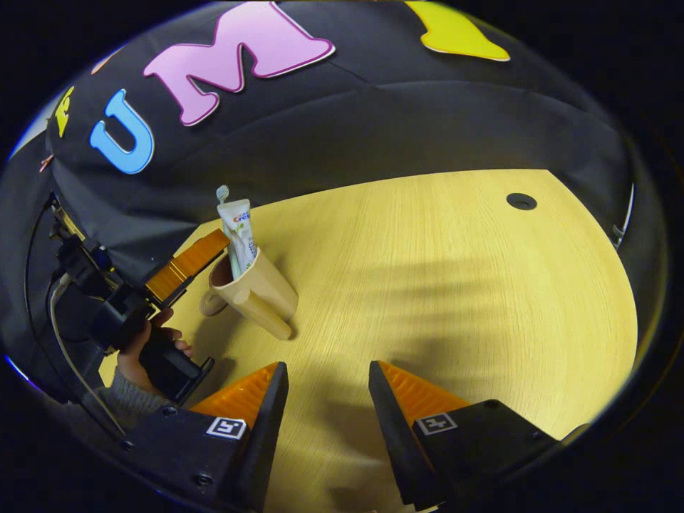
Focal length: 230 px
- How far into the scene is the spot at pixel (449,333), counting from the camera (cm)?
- ~19.3 cm.
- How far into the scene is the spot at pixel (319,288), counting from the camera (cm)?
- ~30.7 cm.
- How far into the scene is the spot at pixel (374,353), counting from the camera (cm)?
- ~20.7 cm.
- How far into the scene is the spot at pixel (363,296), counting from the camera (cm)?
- ~26.9 cm.
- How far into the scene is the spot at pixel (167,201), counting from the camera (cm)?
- ~60.5 cm.
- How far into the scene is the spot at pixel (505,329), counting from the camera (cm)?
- ~16.9 cm.
